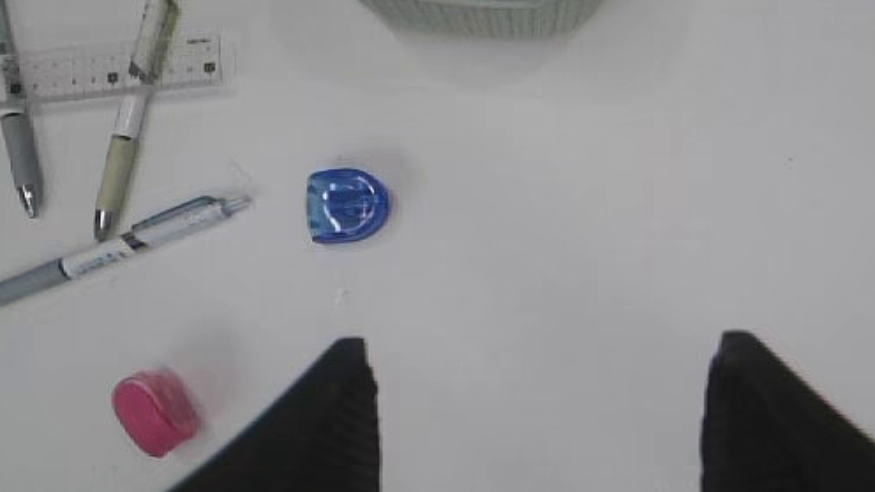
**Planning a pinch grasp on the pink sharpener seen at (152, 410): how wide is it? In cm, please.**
4.0 cm, roughly.

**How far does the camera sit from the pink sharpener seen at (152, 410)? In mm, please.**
398 mm or so.

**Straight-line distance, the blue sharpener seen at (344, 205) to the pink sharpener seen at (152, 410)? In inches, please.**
Just about 5.0 in.

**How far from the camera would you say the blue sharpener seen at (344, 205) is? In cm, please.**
The camera is 43.7 cm from the blue sharpener seen at (344, 205).

